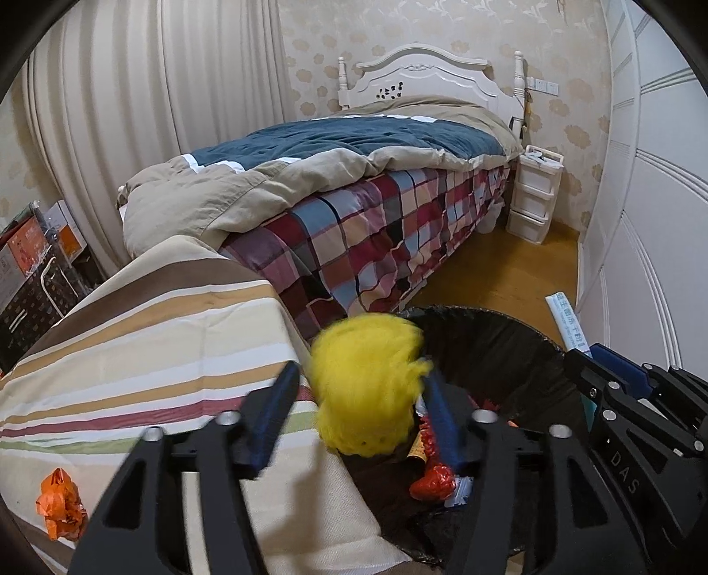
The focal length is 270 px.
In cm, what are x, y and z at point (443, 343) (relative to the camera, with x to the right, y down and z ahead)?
(10.6, 5.5, 31.4)

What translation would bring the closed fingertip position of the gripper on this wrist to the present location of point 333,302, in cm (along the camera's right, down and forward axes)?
(-4.1, -2.4, 38.8)

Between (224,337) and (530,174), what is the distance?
1.688m

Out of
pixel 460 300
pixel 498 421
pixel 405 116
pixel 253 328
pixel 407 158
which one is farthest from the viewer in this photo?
pixel 405 116

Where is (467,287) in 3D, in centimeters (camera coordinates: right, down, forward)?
(51.1, -4.4, 116.8)

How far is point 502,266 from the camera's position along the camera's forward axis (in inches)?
49.91

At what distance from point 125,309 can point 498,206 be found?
168.8 centimetres

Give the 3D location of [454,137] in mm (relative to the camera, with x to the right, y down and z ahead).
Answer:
(358, -578, 812)

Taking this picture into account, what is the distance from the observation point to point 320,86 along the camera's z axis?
6.369 feet

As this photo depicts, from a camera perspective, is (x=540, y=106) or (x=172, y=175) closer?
(x=172, y=175)

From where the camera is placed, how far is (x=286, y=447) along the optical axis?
0.129 m

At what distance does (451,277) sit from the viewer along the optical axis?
48.28 inches

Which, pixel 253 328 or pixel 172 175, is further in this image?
pixel 172 175

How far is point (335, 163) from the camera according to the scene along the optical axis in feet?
1.416

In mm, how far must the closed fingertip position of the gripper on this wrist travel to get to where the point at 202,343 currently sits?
134

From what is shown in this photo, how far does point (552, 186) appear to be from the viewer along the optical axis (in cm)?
117.5

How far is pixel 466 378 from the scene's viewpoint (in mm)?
310

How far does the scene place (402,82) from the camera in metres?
1.591

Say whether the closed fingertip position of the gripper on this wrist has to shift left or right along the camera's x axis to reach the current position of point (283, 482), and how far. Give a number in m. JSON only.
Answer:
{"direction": "left", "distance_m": 0.037}

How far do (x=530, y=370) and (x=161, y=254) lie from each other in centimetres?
42.7

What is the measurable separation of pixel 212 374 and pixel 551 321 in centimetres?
124.3

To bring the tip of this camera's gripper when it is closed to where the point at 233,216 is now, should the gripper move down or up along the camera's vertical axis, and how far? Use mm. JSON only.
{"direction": "up", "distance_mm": 144}

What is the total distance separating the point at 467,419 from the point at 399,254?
0.603m

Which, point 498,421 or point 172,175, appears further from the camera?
point 172,175

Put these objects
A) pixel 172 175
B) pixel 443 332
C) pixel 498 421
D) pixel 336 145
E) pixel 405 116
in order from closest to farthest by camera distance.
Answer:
1. pixel 498 421
2. pixel 443 332
3. pixel 336 145
4. pixel 172 175
5. pixel 405 116

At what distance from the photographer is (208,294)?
0.750 feet

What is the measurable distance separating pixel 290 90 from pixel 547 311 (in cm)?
251.5
